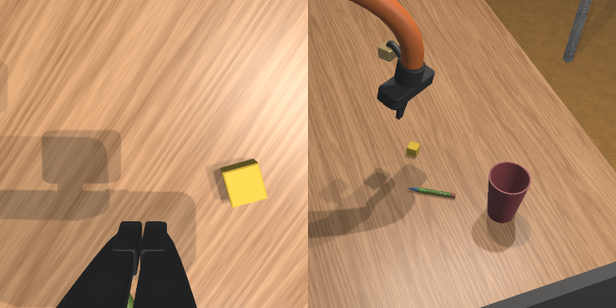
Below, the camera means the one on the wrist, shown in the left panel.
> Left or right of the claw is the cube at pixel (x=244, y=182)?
Pretty sure it's right.
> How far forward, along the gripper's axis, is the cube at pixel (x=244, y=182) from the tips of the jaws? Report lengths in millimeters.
114 mm or so.
